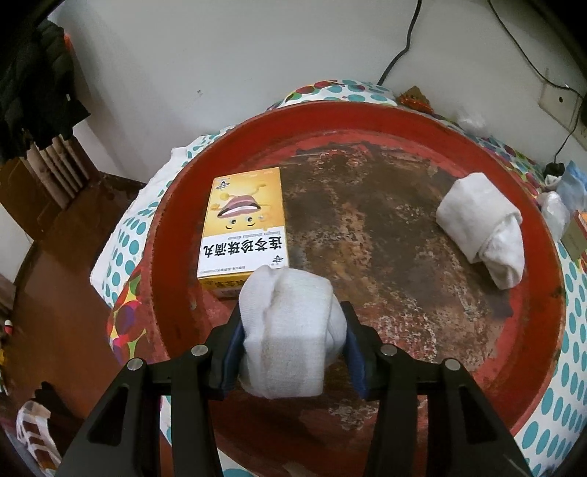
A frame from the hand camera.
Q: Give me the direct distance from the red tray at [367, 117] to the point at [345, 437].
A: 29.1 cm
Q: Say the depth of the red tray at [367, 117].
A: 22.1 cm
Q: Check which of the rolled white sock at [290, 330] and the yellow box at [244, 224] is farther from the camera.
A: the yellow box
